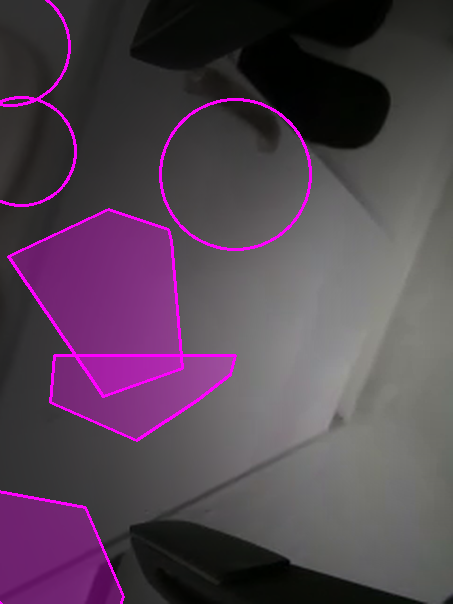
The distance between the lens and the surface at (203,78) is 29.7 centimeters.
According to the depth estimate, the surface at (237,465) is 54.8 centimeters from the camera.
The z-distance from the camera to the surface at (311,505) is 108.3 centimeters.
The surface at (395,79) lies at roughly 91.0 centimeters from the camera.
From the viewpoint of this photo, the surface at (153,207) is 30.3 centimeters away.
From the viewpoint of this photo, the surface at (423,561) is 102.6 centimeters away.
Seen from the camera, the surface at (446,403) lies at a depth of 102.6 centimeters.
